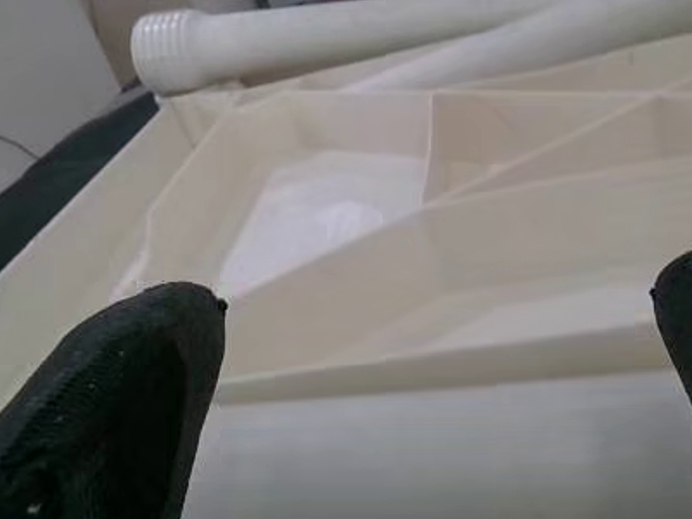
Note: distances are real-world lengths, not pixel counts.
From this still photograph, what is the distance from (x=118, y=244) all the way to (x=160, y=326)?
220 mm

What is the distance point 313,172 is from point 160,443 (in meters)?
0.257

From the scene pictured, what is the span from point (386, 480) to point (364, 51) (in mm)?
275

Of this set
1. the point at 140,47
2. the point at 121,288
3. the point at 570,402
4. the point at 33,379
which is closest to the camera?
the point at 33,379

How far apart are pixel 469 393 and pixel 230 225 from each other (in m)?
0.188

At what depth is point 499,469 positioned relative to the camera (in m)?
0.119

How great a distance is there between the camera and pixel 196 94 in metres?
0.385

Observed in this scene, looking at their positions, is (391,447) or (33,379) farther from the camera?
(391,447)

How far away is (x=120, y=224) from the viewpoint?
0.301 meters

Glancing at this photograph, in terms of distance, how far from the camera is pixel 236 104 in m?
0.355

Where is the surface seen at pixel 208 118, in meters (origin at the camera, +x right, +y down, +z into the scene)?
(-0.074, -0.077, 0.378)

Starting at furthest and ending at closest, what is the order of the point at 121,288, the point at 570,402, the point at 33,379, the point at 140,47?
the point at 140,47, the point at 121,288, the point at 570,402, the point at 33,379

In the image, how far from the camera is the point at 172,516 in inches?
3.35

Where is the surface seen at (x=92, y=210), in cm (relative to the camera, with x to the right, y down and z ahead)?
(-10.4, -2.1, 29.2)

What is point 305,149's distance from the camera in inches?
13.60

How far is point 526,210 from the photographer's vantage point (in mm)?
170

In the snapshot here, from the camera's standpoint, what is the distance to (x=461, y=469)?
12.2 cm

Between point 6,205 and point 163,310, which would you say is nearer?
point 163,310

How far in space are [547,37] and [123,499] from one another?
0.915 ft

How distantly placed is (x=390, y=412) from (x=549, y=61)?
0.218 meters

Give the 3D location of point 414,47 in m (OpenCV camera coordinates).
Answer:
(0.035, -0.110, 0.353)

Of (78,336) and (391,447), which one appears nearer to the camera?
(78,336)

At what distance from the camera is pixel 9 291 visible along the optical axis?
0.241 meters
